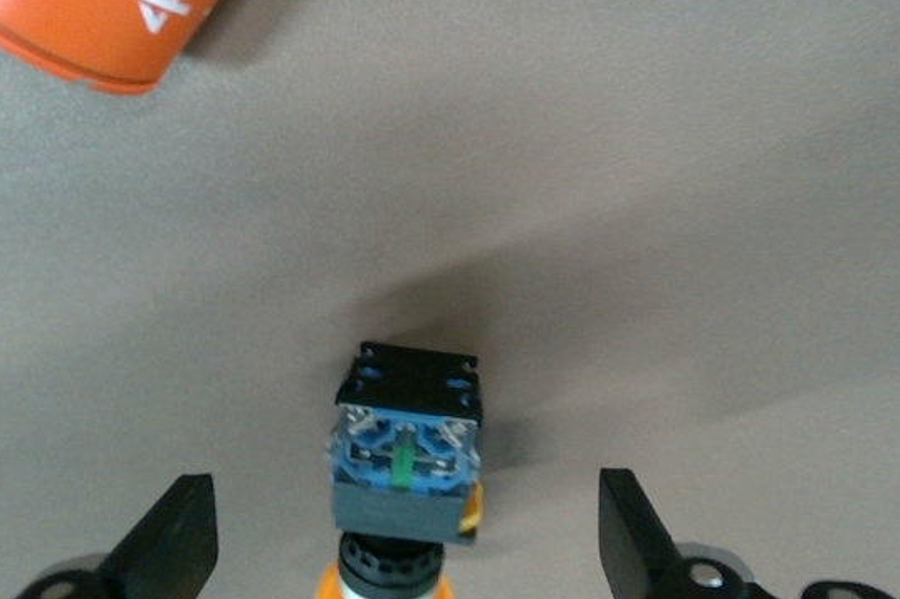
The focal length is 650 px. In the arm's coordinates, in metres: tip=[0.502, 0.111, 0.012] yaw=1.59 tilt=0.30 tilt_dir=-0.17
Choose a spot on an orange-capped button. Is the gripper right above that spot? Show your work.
Orange-capped button: at (405, 445)
Going straight down, the gripper lands at: (411, 486)
Error right in the picture ~ 0.000 m
Error up in the picture ~ 0.016 m
Picture right, in the arm's axes = (cos(yaw), sin(yaw)) = (cos(1.59), sin(1.59)) = (-0.019, 1.000)
Picture up, in the arm's axes = (-sin(yaw), cos(yaw)) = (-1.000, -0.019)
Move = error right * picture right + error up * picture up = 0.000 * (-0.019, 1.000) + 0.016 * (-1.000, -0.019) = (-0.016, 0.000) m
Target = tip + move = (0.502, 0.111) + (-0.016, 0.000) = (0.486, 0.111) m
Distance to move = sqrt((-0.016)**2 + 0.000**2) = 0.016 m
Lined up (within 0.02 m)? 0.016 < 0.02, so yes
